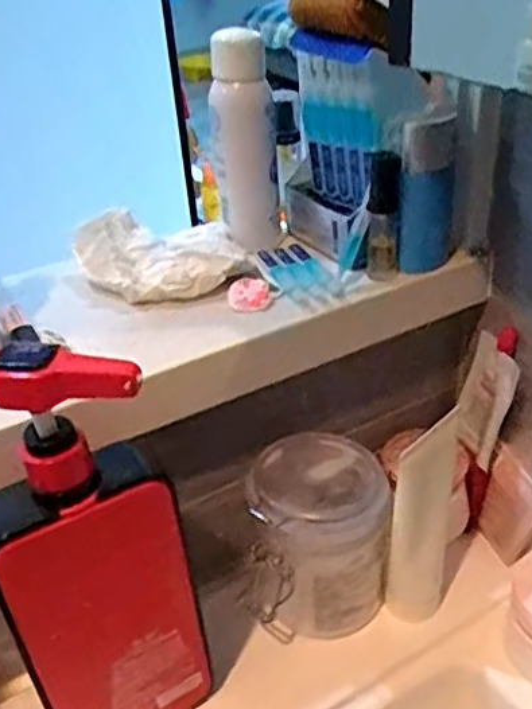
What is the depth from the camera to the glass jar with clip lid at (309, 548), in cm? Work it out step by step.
Edge pixels: (315, 431), (315, 638)
Actual size parallel to the image plane ≈ 14.5 cm
Size in pixels = 638 − 431 = 207 px
Focal length ≈ 760 px
Distance = focal length × actual size / size in pixels = 760 × 14.5 / 207 = 53.2 cm
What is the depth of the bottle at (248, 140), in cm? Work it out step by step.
Edge pixels: (236, 26), (249, 253)
Actual size parallel to the image plane ≈ 15.6 cm
Size in pixels = √((249 − 236)² + (253 − 26)²) = 227 px
Distance = focal length × actual size / size in pixels = 760 × 15.6 / 227 = 52.2 cm
